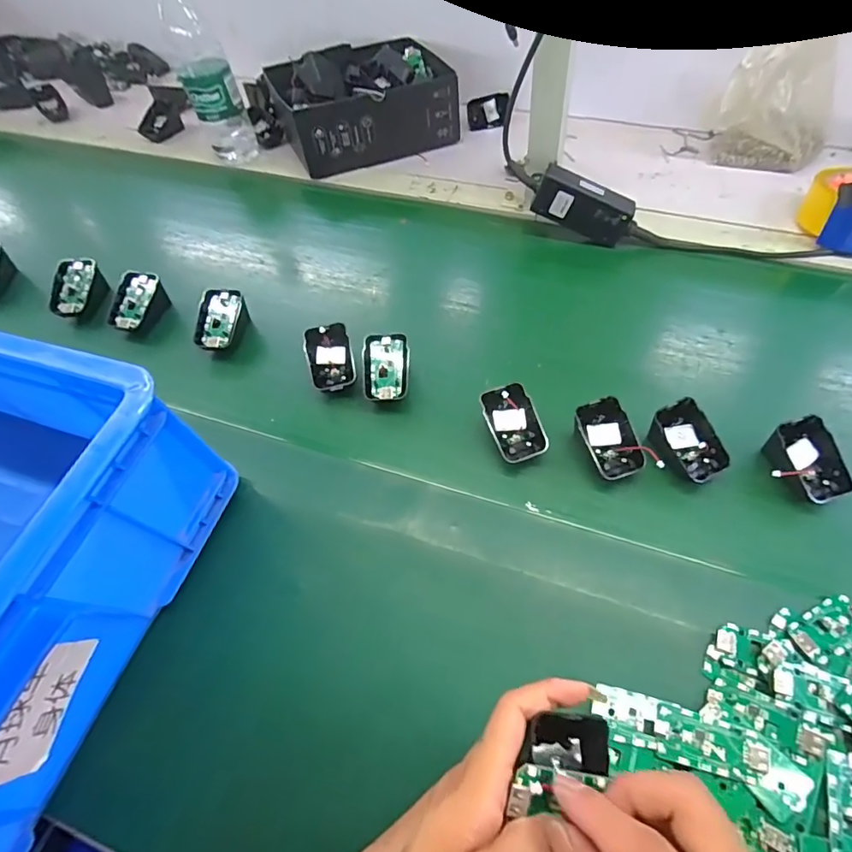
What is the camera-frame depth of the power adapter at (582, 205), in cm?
57.9
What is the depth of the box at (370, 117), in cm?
73.9
